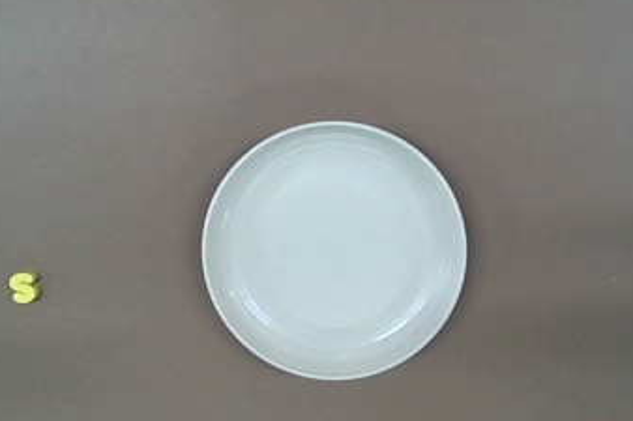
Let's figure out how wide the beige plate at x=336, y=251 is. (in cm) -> 19.8
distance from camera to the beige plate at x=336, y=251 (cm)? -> 56.1
